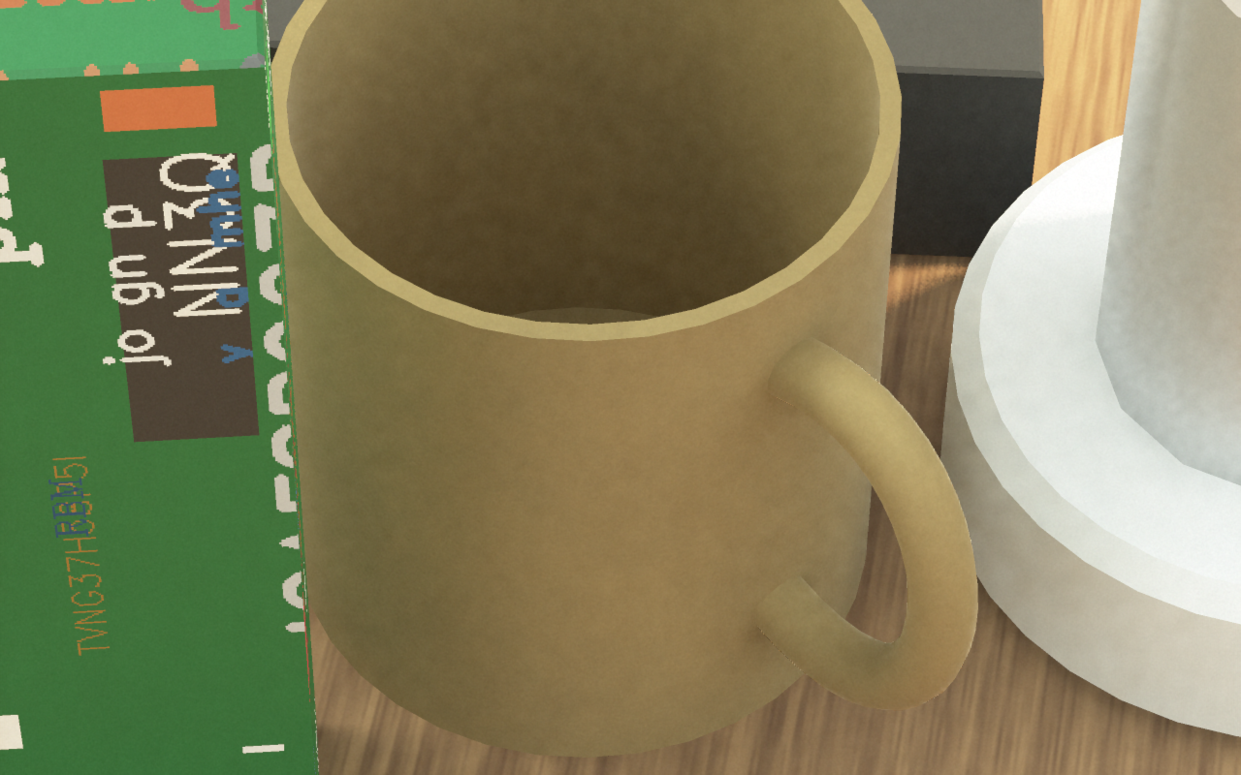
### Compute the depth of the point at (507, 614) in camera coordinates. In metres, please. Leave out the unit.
0.669

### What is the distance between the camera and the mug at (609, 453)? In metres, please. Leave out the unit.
0.639

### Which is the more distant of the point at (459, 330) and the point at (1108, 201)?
point at (1108, 201)

